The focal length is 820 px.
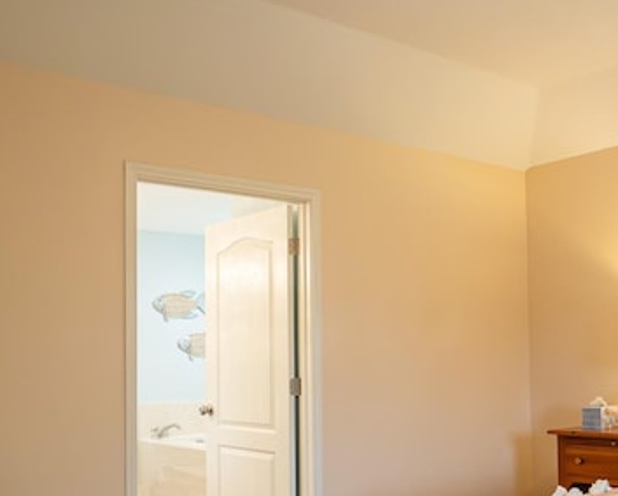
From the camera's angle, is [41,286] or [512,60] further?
[512,60]

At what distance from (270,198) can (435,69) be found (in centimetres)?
116

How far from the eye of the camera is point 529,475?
5.12m

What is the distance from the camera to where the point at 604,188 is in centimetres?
490

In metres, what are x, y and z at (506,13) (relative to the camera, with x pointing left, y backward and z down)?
(-0.91, -3.86, -1.06)

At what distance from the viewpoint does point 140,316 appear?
8.16m

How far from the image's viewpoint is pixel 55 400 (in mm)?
3286

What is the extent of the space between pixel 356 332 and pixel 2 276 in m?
1.89

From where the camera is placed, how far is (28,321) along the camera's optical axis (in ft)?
10.7

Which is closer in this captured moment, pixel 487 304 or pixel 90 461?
pixel 90 461

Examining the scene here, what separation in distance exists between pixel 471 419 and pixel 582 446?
735 mm

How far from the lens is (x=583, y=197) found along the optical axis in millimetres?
5014

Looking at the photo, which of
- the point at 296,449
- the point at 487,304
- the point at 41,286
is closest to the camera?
the point at 41,286

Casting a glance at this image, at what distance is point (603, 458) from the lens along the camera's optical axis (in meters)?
4.23

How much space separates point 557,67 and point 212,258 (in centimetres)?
226

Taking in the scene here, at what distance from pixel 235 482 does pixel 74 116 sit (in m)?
2.24

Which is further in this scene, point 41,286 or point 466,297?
point 466,297

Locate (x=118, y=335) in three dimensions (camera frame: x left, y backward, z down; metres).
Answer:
(0.82, -3.49, 0.38)

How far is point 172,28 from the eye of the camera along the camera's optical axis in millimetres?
3580

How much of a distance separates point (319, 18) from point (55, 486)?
2.38 metres

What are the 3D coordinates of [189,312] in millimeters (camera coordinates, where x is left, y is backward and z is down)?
(1221, -8391, 669)

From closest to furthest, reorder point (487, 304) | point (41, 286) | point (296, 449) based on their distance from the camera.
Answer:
point (41, 286)
point (296, 449)
point (487, 304)

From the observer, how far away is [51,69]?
11.2 ft
